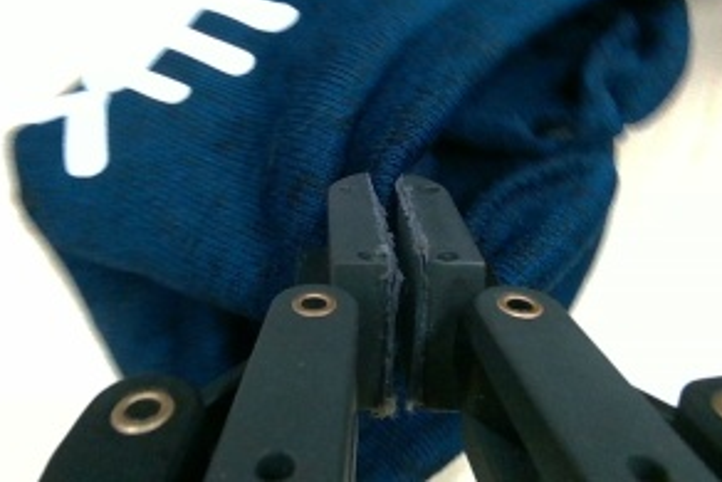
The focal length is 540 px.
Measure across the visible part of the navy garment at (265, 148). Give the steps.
Real span ≈ 20.1 cm
Edge pixels: (24, 202), (686, 56)
Span in the image = sqrt((686 - 24)^2 + (202 - 56)^2) = 678 px
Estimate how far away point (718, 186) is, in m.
0.201
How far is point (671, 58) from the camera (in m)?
0.168
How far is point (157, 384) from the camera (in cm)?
6.0
